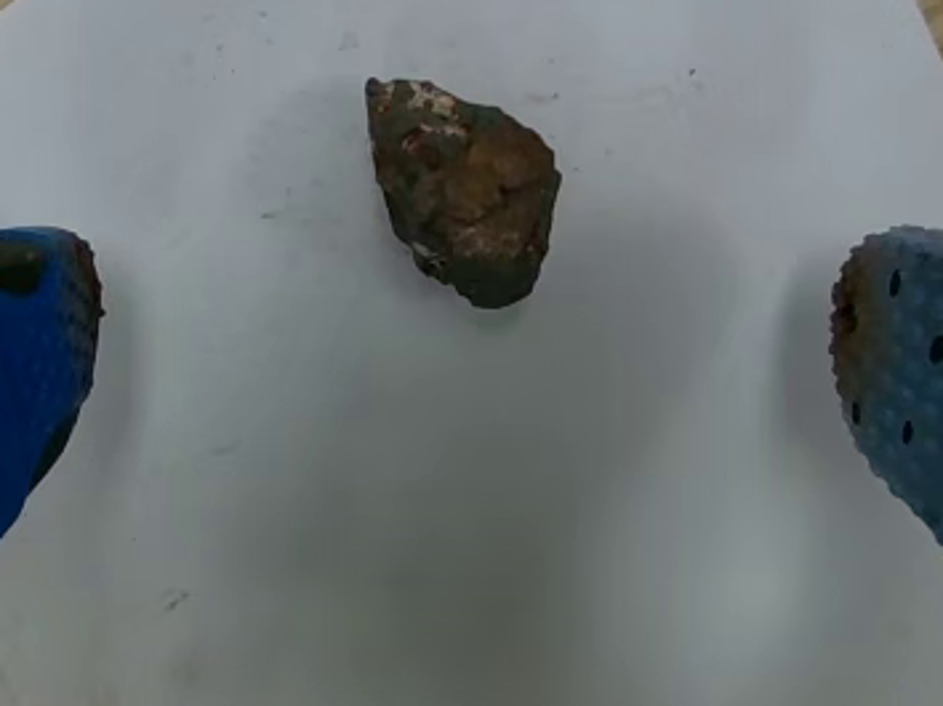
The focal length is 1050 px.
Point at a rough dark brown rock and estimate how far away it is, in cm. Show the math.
Pixel: (467, 179)
Edges: (376, 165), (550, 231)
Size in the image = sqrt((550 - 376)^2 + (231 - 165)^2) = 186 px
Actual size: about 2.0 cm
Depth = focal length * actual size / size in the image = 1050 * 2.0 / 186 = 11.3 cm
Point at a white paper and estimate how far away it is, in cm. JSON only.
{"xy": [398, 592], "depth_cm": 14.6}
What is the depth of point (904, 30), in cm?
12.3
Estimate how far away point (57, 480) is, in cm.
13.8
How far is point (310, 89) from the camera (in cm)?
12.3
